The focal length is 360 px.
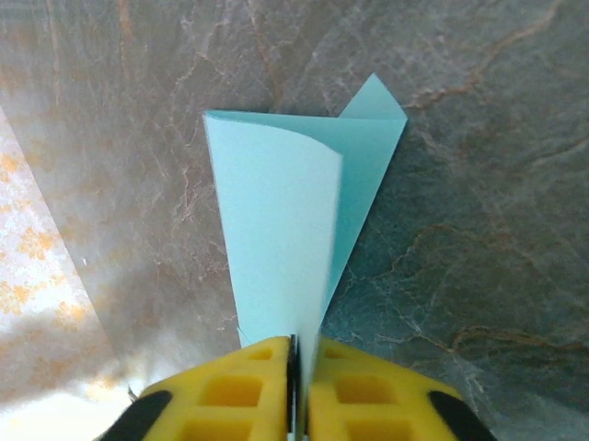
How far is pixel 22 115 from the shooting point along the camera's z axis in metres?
0.442

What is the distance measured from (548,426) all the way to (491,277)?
1.42 inches

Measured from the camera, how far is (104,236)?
337 mm

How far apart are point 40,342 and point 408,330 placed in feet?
2.325

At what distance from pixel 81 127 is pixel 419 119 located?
0.270 m

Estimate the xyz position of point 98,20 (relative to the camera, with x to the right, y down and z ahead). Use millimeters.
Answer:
(-99, -97, 176)

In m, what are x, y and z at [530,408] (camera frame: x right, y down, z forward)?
(0.052, 0.043, 0.079)

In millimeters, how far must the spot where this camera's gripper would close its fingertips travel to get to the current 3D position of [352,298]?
26

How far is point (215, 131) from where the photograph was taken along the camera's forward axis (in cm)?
13.0

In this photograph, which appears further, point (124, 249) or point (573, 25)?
point (124, 249)

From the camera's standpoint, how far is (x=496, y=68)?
6.1 cm

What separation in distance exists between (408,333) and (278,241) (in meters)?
0.049

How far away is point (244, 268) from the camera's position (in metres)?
0.148

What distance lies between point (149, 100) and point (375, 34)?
4.90 inches

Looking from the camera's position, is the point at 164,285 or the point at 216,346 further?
the point at 164,285

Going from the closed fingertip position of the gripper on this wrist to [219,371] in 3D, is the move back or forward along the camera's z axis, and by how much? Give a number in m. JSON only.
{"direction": "back", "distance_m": 0.022}

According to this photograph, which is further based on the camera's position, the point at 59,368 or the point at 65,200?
the point at 59,368

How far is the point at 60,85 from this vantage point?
0.876 feet

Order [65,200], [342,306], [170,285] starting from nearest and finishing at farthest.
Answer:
[342,306], [170,285], [65,200]

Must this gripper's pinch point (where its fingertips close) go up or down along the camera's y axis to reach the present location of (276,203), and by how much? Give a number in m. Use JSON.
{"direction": "up", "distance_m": 0.040}

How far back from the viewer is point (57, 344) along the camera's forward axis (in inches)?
24.20

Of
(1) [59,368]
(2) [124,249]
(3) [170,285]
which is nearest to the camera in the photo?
(3) [170,285]

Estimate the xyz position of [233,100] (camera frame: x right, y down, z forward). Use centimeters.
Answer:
(-2.1, -3.9, 11.9)

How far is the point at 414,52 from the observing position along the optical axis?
71 mm

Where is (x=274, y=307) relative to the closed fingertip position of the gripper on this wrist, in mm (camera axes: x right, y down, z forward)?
(-9, -1, 45)

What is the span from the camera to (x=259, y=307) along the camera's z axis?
150 millimetres

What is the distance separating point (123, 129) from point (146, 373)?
354mm
